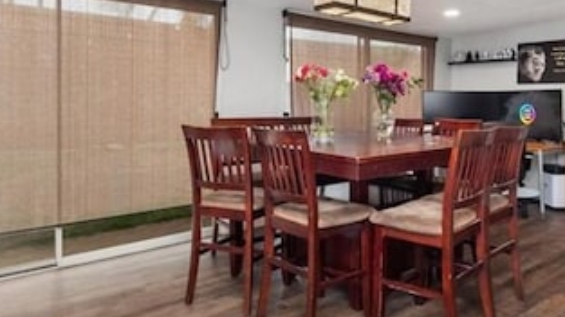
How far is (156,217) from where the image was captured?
4.25 m

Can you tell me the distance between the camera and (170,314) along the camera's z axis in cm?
285

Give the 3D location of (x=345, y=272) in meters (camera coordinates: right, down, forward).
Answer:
(0.36, 0.62, 2.69)

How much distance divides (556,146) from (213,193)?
362 centimetres

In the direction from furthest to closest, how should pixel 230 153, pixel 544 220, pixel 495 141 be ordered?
pixel 544 220, pixel 230 153, pixel 495 141

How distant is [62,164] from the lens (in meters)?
3.70

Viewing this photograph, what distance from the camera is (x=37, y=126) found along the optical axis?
141 inches

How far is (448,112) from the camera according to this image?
544 cm

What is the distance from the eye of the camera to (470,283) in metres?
2.94

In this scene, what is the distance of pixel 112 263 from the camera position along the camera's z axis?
12.5ft

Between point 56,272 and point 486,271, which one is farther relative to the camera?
point 56,272

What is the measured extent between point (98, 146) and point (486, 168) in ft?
9.20

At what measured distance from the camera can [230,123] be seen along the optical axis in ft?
12.5

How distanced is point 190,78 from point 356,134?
146cm

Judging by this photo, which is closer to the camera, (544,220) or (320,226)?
(320,226)

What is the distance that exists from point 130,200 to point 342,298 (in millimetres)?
1919

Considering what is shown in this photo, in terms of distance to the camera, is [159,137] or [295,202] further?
[159,137]

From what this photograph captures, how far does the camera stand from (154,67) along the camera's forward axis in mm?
3970

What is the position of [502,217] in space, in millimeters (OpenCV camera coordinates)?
(1227, 328, 2564)

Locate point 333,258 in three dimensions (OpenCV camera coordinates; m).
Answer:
(0.32, 0.59, 2.95)

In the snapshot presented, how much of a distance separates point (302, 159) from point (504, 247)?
121cm

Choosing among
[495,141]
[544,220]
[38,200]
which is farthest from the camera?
[544,220]

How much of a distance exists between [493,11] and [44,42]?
3.88 m
